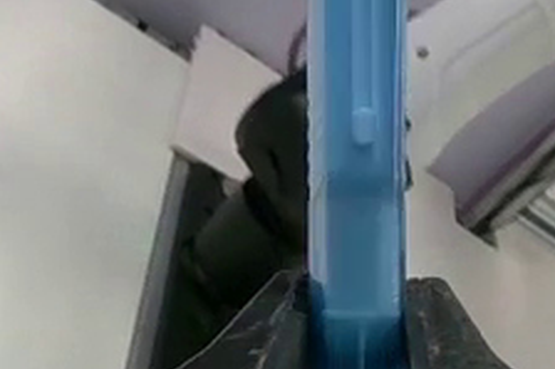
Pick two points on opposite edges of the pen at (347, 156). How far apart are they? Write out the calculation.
Real size: about 1.2 cm
Endpoints: (308, 156), (405, 156)
Size in pixels = 405 - 308 = 97 px
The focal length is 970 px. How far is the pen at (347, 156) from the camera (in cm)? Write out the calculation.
Distance from the camera = focal length * real size / size in pixels = 970 * 1.2 / 97 = 12.0 cm
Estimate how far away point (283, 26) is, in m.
0.800
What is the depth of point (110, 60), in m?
0.660
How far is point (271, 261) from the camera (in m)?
0.521
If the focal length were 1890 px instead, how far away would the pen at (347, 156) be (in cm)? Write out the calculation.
Distance from the camera = focal length * real size / size in pixels = 1890 * 1.2 / 97 = 23.4 cm
